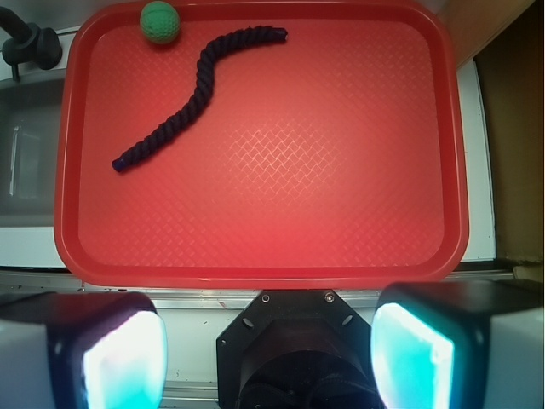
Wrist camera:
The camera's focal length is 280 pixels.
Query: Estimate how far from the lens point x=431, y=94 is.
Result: 29.6 cm
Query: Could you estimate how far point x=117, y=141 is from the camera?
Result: 29.5 cm
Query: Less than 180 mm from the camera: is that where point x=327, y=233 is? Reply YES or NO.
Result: NO
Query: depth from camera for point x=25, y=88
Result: 32.5 cm
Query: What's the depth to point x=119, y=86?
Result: 29.6 cm
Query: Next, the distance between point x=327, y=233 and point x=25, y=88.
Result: 40.7 cm
